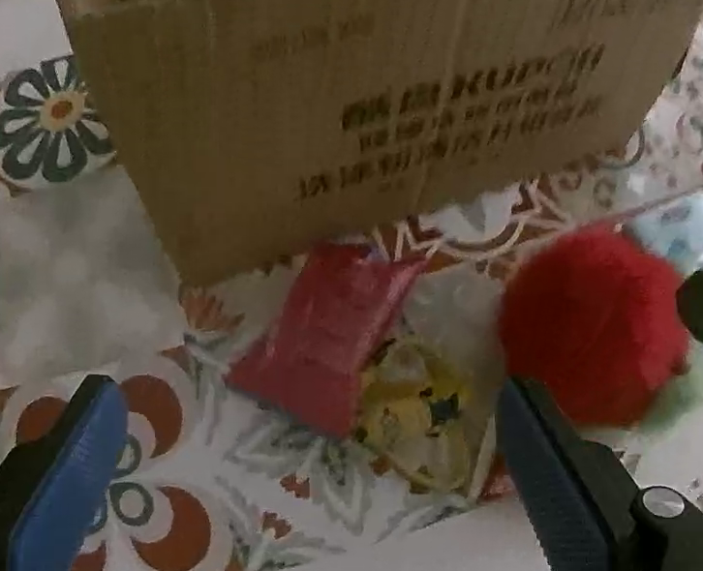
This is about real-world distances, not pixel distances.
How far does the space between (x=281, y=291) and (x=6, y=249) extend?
0.462 feet

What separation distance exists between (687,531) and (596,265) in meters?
0.13

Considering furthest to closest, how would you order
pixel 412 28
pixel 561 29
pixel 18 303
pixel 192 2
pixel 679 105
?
pixel 679 105
pixel 18 303
pixel 561 29
pixel 412 28
pixel 192 2

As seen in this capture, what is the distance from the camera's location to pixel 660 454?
0.23 metres

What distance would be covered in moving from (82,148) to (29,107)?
5.3 centimetres

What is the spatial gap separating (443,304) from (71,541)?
193 mm

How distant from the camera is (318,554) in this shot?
214mm

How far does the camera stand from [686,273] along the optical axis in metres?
0.23

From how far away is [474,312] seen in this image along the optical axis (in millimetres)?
254

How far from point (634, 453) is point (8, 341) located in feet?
0.93

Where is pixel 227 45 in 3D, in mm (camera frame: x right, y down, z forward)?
(-30, -57, 132)

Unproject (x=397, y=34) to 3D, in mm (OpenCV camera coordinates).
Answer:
(13, -67, 149)

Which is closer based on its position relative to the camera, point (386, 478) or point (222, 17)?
point (222, 17)

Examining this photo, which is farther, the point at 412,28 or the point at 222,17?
the point at 412,28

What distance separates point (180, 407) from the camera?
0.23 meters

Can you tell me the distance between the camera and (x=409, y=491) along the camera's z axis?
8.84 inches

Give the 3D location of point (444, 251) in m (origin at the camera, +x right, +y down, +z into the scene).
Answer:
(0.042, -0.015, 0.264)

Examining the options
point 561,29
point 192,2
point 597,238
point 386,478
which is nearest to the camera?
point 192,2

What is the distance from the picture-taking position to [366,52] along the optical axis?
0.15 meters

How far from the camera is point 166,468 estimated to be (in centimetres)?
22.4

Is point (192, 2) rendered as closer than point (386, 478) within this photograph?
Yes

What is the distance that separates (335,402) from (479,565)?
0.295ft

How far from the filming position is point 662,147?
291 millimetres
